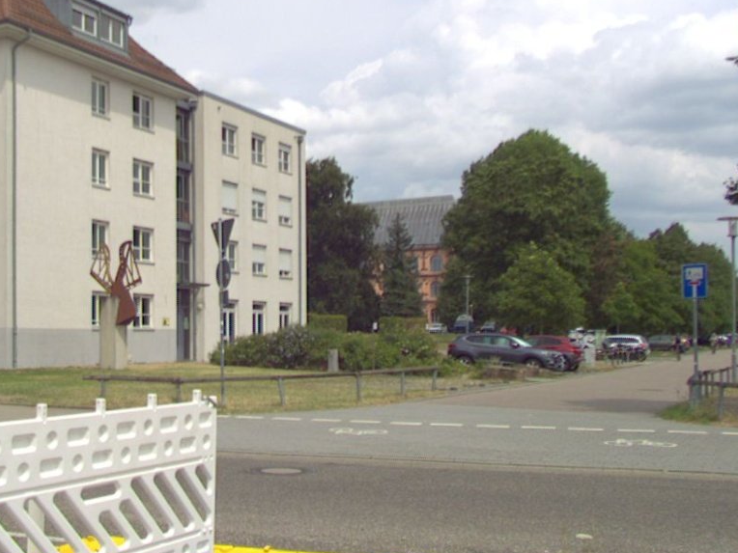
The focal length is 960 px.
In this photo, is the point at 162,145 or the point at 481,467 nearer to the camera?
the point at 481,467

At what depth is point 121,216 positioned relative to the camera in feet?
122

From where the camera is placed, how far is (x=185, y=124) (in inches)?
1730

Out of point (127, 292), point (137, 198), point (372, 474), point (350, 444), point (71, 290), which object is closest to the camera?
point (372, 474)

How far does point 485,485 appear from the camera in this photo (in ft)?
32.1

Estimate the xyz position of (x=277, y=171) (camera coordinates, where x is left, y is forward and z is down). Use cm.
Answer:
(477, 5016, -530)

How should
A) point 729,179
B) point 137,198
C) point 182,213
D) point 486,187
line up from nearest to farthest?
1. point 729,179
2. point 137,198
3. point 182,213
4. point 486,187

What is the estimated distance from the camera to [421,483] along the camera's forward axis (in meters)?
9.81

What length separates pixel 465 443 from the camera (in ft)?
44.8

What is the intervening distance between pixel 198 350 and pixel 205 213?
608 centimetres

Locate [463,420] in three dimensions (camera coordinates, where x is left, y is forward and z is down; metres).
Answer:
(-1.56, 17.44, 2.44)

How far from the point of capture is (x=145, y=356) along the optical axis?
38.5m

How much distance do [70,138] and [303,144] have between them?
20042 mm

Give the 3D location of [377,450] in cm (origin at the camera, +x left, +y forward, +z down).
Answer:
(-9, 1274, 219)

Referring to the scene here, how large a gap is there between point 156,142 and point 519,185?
48.3 m

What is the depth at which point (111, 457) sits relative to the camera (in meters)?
11.7

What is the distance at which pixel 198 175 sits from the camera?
43420 millimetres

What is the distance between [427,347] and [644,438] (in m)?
25.1

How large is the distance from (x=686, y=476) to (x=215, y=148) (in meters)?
36.1

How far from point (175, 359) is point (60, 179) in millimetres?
10069

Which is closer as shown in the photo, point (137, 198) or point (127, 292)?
point (127, 292)

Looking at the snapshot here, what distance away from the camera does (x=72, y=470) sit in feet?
33.7

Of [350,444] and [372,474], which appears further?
[350,444]
